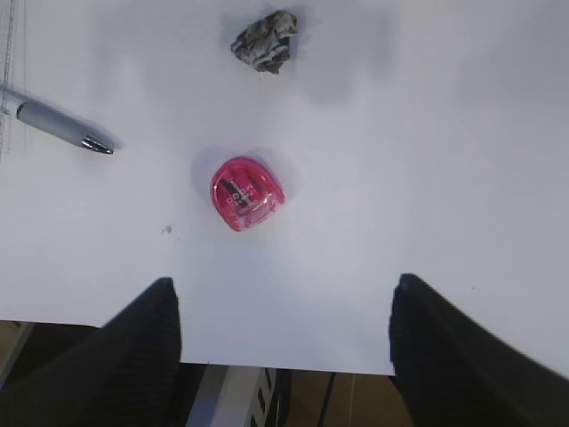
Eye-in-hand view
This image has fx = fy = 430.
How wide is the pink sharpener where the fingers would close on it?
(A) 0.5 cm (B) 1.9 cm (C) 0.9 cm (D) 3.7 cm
D

